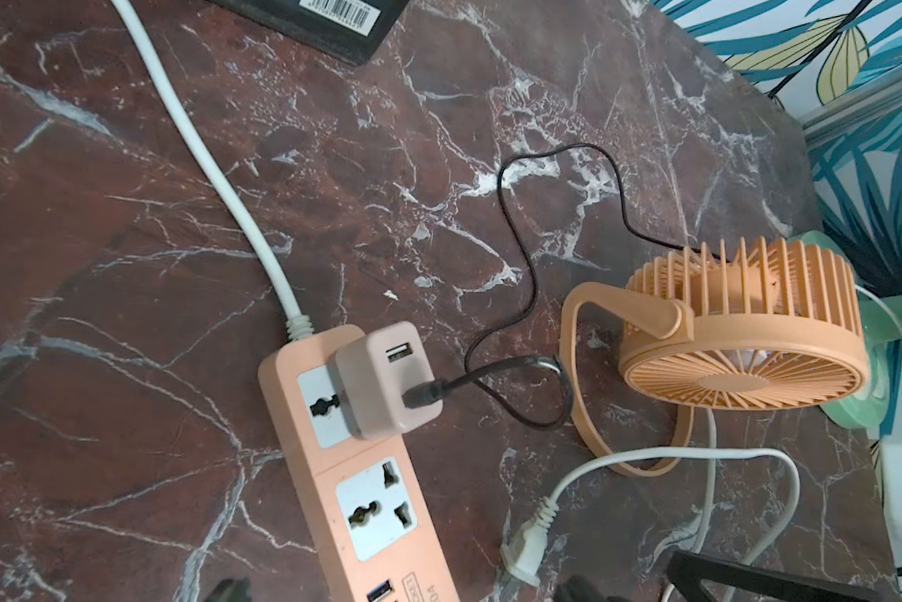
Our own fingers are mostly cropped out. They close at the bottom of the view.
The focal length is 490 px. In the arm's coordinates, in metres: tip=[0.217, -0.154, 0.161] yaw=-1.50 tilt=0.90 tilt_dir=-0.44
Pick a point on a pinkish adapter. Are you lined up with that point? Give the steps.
Pinkish adapter: pixel (382, 381)
Where the gripper would land if lowered vertically: (224, 528)
Offset right in the image ≈ 0.039 m
Offset up in the image ≈ 0.054 m
Image right, in the arm's axes = (cos(yaw), sin(yaw)) = (cos(-1.50), sin(-1.50)) = (0.071, -0.997)
Image up, in the arm's axes = (-sin(yaw), cos(yaw)) = (0.997, 0.071)
Move = offset right × image right + offset up × image up = 0.039 × (0.071, -0.997) + 0.054 × (0.997, 0.071) = (0.057, -0.035) m
Goal = tip + move = (0.217, -0.154) + (0.057, -0.035) = (0.274, -0.189) m
Distance to move = √(0.057² + (-0.035)²) = 0.067 m
Lined up (within 0.02 m)? 0.067 ≥ 0.02, so no
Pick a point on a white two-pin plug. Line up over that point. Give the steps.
White two-pin plug: pixel (524, 555)
Where the gripper would land if lowered vertically: (224, 528)
Offset right in the image ≈ 0.154 m
Offset up in the image ≈ -0.019 m
Image right, in the arm's axes = (cos(yaw), sin(yaw)) = (cos(-1.50), sin(-1.50)) = (0.071, -0.997)
Image up, in the arm's axes = (-sin(yaw), cos(yaw)) = (0.997, 0.071)
Move = offset right × image right + offset up × image up = 0.154 × (0.071, -0.997) + (-0.019) × (0.997, 0.071) = (-0.008, -0.155) m
Goal = tip + move = (0.217, -0.154) + (-0.008, -0.155) = (0.209, -0.309) m
Distance to move = √((-0.008)² + (-0.155)²) = 0.155 m
Lined up to begin with (within 0.02 m)? 0.155 ≥ 0.02, so no
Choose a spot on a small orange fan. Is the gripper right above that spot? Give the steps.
Small orange fan: pixel (745, 339)
Where the gripper would land if lowered vertically: (224, 528)
Offset right in the image ≈ 0.235 m
Offset up in the image ≈ 0.085 m
Image right, in the arm's axes = (cos(yaw), sin(yaw)) = (cos(-1.50), sin(-1.50)) = (0.071, -0.997)
Image up, in the arm's axes = (-sin(yaw), cos(yaw)) = (0.997, 0.071)
Move = offset right × image right + offset up × image up = 0.235 × (0.071, -0.997) + 0.085 × (0.997, 0.071) = (0.101, -0.228) m
Goal = tip + move = (0.217, -0.154) + (0.101, -0.228) = (0.318, -0.382) m
Distance to move = √(0.101² + (-0.228)²) = 0.249 m
Lined up (within 0.02 m)? 0.249 ≥ 0.02, so no
